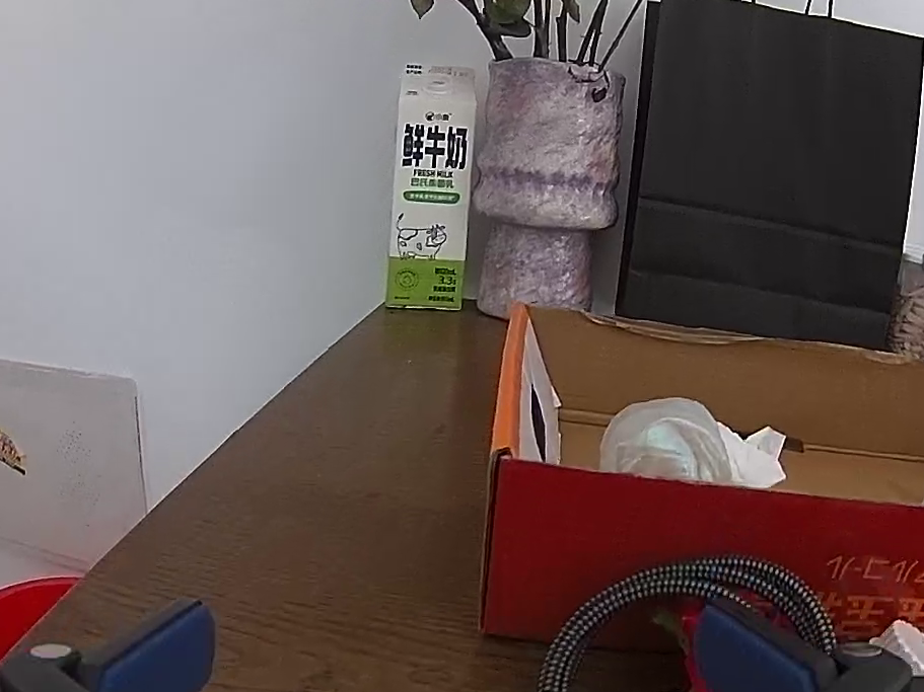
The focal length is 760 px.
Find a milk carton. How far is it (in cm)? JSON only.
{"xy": [437, 94], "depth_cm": 64.1}
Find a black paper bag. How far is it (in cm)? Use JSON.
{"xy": [775, 122], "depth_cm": 58.3}
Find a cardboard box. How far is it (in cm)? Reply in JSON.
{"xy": [865, 419], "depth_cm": 43.8}
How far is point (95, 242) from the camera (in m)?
0.852
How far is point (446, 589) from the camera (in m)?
0.291
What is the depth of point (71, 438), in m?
0.956
